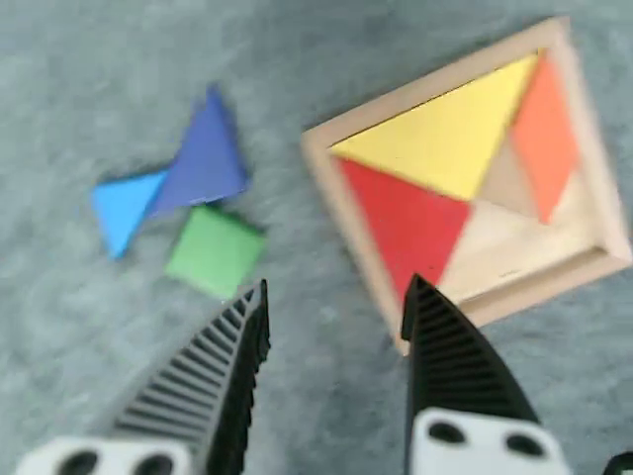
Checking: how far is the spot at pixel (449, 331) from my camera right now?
about 0.101 metres

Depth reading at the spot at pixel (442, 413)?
about 0.076 metres

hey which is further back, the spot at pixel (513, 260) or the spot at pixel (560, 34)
the spot at pixel (513, 260)

